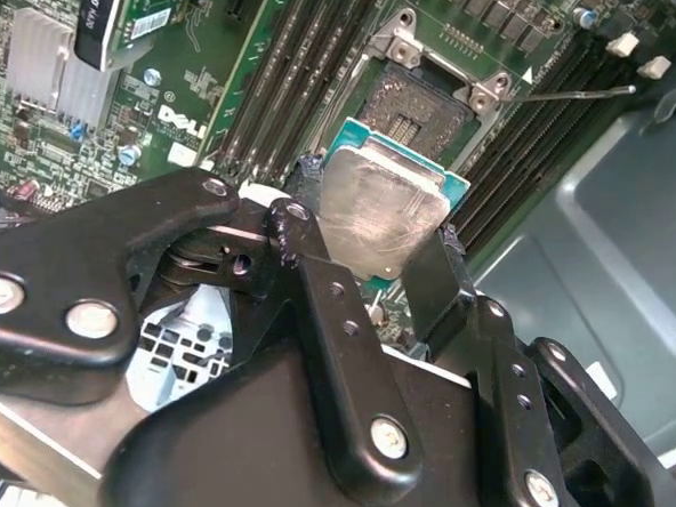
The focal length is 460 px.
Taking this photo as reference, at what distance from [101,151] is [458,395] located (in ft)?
0.757

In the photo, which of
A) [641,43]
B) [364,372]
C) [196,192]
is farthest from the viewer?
[641,43]

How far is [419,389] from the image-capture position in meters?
0.084

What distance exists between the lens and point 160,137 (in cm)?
23.6

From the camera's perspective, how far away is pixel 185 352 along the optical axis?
0.321 meters

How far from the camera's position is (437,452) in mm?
73

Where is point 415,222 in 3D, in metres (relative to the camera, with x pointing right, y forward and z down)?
(0.025, 0.146, -0.010)

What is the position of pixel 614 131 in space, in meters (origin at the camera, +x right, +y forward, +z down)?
(0.142, 0.228, -0.062)

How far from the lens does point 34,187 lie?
0.254 m

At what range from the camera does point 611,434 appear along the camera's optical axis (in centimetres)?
9.2

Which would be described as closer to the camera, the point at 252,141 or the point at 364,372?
the point at 364,372

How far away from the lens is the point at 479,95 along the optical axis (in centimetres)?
21.4

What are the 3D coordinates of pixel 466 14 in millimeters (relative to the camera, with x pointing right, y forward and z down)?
(58, 199, -108)

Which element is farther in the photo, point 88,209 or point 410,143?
point 410,143

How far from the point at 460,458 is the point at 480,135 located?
0.190 metres

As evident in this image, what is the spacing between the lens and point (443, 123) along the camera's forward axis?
225mm

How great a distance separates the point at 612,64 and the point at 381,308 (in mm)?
184

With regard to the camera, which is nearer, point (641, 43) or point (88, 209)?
point (88, 209)

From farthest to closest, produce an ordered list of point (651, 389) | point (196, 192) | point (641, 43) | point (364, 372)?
point (641, 43), point (651, 389), point (196, 192), point (364, 372)

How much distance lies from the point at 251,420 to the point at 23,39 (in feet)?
0.733

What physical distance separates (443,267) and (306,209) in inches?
1.83

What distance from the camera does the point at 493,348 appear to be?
9.7 centimetres
